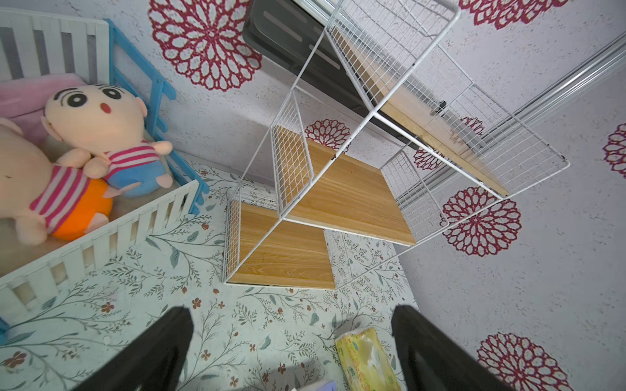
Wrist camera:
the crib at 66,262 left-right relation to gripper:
Left.
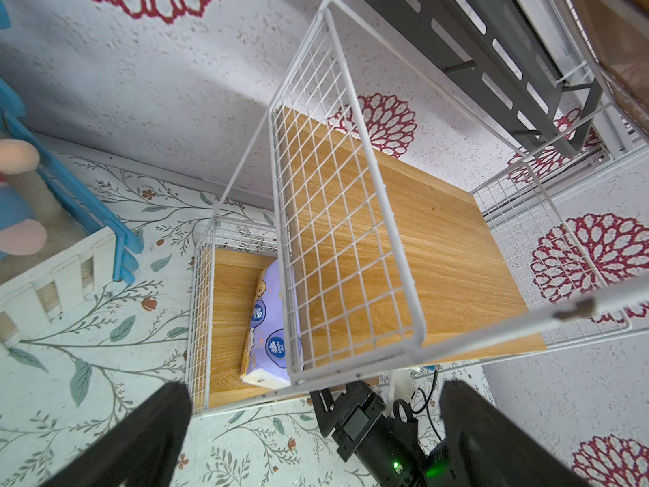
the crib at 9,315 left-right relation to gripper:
Left.
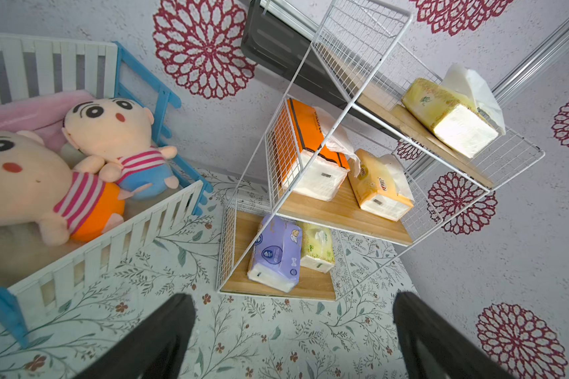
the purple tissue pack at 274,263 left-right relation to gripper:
Left.
